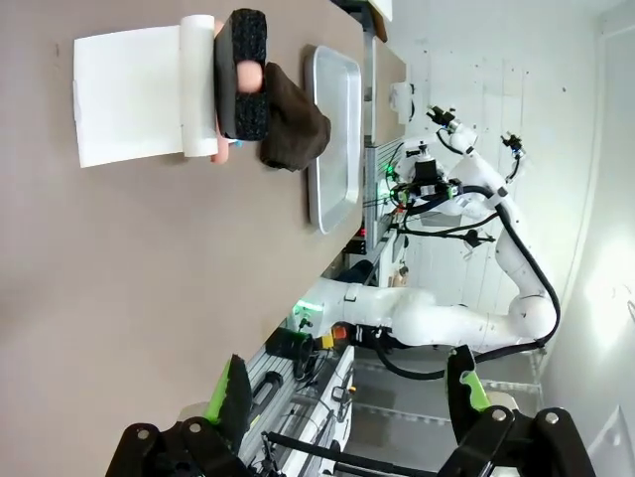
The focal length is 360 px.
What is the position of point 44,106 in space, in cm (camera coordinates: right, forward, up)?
(-19.5, 18.9, 9.7)

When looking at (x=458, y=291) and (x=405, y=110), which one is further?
(x=458, y=291)

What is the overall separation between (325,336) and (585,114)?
3.574 meters

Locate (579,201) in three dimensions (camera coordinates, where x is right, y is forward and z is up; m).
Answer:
(2.782, 3.092, 0.451)

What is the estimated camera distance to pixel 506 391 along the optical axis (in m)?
3.369

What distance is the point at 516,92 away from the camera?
305.1 cm

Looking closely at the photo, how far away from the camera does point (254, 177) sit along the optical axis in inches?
19.12

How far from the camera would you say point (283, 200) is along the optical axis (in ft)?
1.906

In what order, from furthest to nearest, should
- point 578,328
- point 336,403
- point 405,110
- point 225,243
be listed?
point 578,328
point 405,110
point 336,403
point 225,243

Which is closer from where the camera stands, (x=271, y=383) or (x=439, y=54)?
(x=271, y=383)

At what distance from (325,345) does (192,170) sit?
91.8 cm

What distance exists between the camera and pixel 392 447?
2.978 metres

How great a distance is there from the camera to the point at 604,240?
2.642 meters

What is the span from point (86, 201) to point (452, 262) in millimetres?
3999

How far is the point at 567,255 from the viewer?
3318mm

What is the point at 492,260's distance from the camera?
3.667 meters

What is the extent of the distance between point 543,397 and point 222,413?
434.2 centimetres
